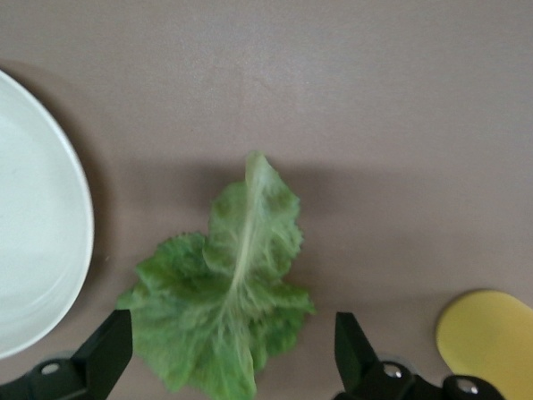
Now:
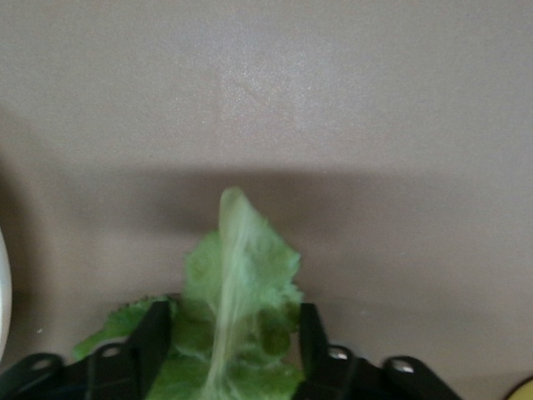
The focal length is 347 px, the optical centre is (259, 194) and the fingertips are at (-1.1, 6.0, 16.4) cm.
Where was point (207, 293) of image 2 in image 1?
[230, 226]
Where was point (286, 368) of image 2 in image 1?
[286, 284]
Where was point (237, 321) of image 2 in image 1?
[254, 242]
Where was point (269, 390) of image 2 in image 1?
[274, 295]
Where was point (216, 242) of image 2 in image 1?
[239, 188]
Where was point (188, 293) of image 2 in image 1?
[214, 229]
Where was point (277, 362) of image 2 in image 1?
[279, 281]
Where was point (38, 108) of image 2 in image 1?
[110, 94]
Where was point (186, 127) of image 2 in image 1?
[218, 109]
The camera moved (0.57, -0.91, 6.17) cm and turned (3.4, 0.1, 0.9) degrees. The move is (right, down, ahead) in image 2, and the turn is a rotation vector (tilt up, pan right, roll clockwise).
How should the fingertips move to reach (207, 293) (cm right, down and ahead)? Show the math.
In image 1: (230, 226)
Lens distortion: small
With the camera's turn undone = (230, 226) rotated by (-3.4, -0.1, -0.9) degrees = (230, 247)
Parallax in y = 247 − 293 = -46 px
Pixels from centre = 247 − 194 = 53 px
Depth = (focal length × move down − pixels from centre × move ahead) / parallax = (347 × (-0.91) − 53 × 6.17) / (-46) = (-315.77 − 327.01) / (-46) = -642.78 / (-46) = 14.0 cm
Right of the camera = (x − centre x) × depth / focal length = (207 − 259) × 14.0 / 347 = -2.1 cm
Down from the camera = (y − centre y) × depth / focal length = (293 − 194) × 14.0 / 347 = 4.0 cm
From the fingertips = (right, down, depth) − fingertips = (-2.1, 4.0, 14.0) − (-1.1, 6.0, 16.4) = (-1.0, -2.0, -2.4) cm
Between the fingers? no
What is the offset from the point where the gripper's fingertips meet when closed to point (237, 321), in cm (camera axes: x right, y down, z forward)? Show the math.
In image 1: (254, 242)
Lens distortion: small
With the camera's turn undone = (254, 242) rotated by (-3.4, -0.1, -0.9) degrees = (254, 263)
Parallax in y = 263 − 321 = -58 px
Pixels from centre = 263 − 194 = 69 px
Depth = (focal length × move down − pixels from centre × move ahead) / parallax = (347 × (-0.91) − 69 × 6.17) / (-58) = (-315.77 − 425.73) / (-58) = -741.5 / (-58) = 12.8 cm
Right of the camera = (x − centre x) × depth / focal length = (237 − 259) × 12.8 / 347 = -0.8 cm
Down from the camera = (y − centre y) × depth / focal length = (321 − 194) × 12.8 / 347 = 4.7 cm
From the fingertips = (right, down, depth) − fingertips = (-0.8, 4.7, 12.8) − (-1.1, 6.0, 16.4) = (0.3, -1.3, -3.6) cm
Between the fingers? maybe
